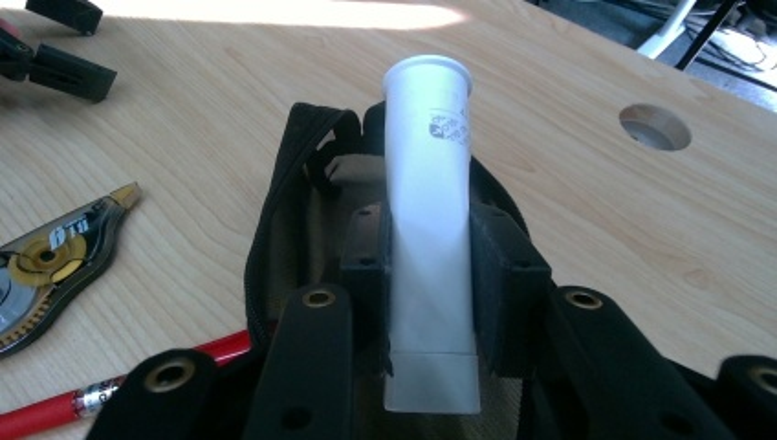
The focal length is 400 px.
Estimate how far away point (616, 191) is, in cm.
24.7
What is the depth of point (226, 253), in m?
0.207
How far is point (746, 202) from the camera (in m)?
0.249
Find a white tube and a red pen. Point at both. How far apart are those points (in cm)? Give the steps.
White tube: at (427, 83), depth ≈ 11.8 cm
Red pen: at (79, 404), depth ≈ 15.5 cm
Gap across the image ≈ 17.4 cm
Depth gap = 15.5 − 11.8 = 3.7 cm
Total distance = √(gap across the image² + depth gap²) = √(17.4² + 3.7²) = 17.8 cm
